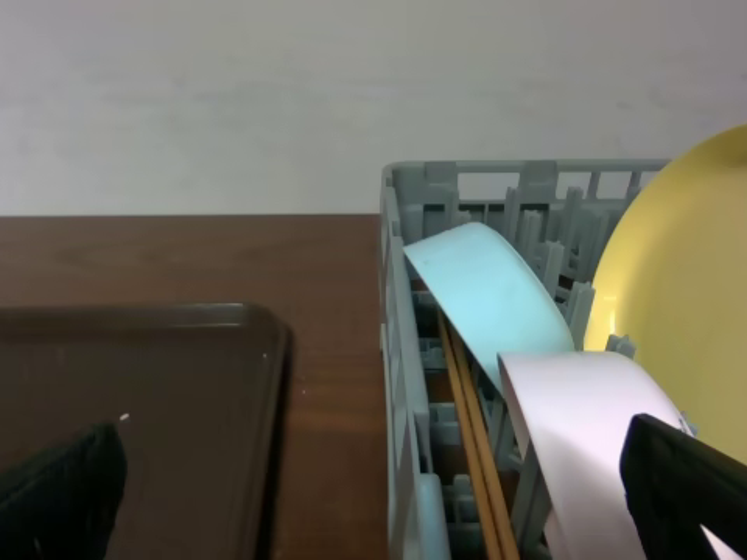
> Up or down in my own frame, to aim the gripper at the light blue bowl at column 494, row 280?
down
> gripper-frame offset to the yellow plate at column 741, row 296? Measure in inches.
7.3 right / 1.6 down / 5.9 forward
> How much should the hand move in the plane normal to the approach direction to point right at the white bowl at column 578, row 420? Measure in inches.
2.7 right / 1.4 down
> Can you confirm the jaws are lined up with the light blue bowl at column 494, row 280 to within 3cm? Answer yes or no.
no
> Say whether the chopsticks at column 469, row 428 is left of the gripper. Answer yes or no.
no
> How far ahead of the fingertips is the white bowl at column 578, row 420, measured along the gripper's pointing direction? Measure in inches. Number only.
2.2
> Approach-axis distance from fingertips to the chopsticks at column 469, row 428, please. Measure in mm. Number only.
160
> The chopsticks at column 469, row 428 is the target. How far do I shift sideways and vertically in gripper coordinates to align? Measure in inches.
2.4 right / 5.2 down
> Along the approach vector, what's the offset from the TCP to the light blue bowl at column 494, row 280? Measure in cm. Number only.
15.7
